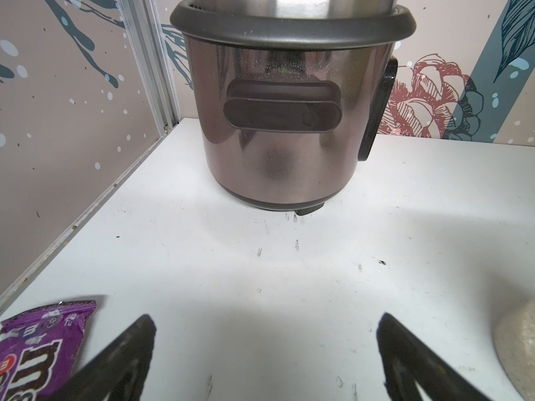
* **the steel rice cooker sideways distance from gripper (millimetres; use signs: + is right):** 9
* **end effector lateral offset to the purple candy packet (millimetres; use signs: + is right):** -155
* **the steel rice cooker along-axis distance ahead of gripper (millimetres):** 89
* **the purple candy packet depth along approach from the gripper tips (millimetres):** 30
